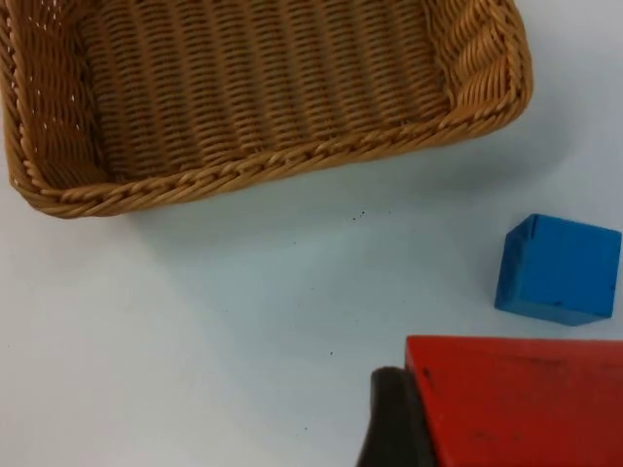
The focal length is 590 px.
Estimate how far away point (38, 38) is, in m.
0.357
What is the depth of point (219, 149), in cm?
37.9
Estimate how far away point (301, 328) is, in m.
0.364
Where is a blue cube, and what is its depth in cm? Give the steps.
Location: (557, 269)
Opposite edges: (503, 258), (616, 282)
Size in pixels = √((616 − 503)² + (282 − 258)²) = 116 px
Physical size ≈ 6.3 cm
Distance = focal length × physical size / size in pixels = 590 × 6.3 / 116 = 32.0 cm
